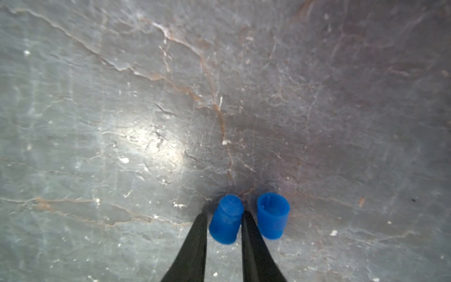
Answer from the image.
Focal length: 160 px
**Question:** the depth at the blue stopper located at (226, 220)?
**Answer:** It's about 8.5 centimeters away.

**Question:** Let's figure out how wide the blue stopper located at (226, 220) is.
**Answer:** About 1.5 centimeters across.

